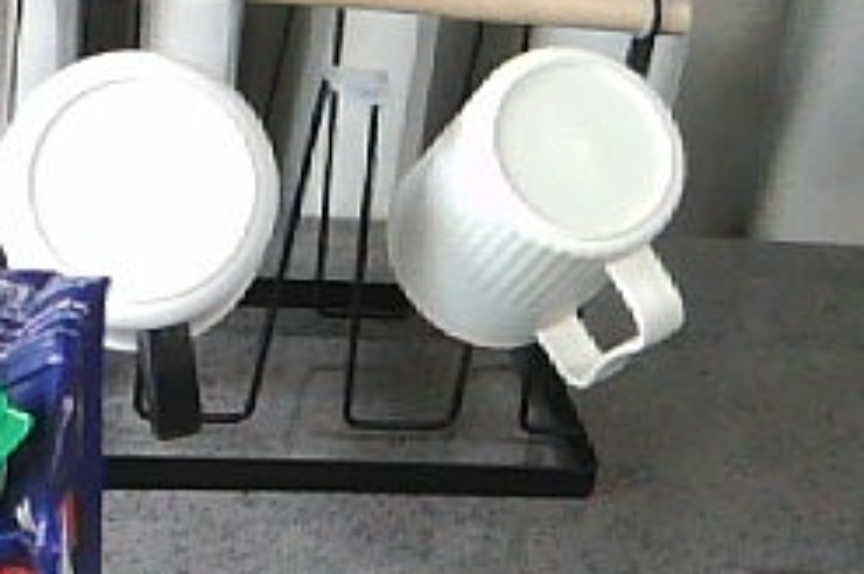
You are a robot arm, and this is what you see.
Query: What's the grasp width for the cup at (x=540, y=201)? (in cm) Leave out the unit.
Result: 10.1
